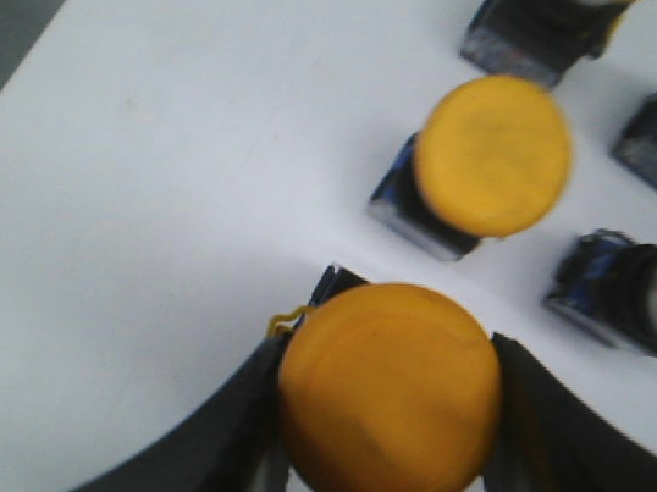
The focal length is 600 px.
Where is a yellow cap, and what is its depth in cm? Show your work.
Position in the image: (492, 148)
Opposite edges: (492, 76), (492, 236)
Size in the image = 236 - 76 = 160 px
Real size ~ 3.7 cm
Distance = focal length * real size / size in the image = 600 * 3.7 / 160 = 13.9 cm
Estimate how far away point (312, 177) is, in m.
0.207
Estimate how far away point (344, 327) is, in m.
0.105
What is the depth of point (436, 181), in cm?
13.6
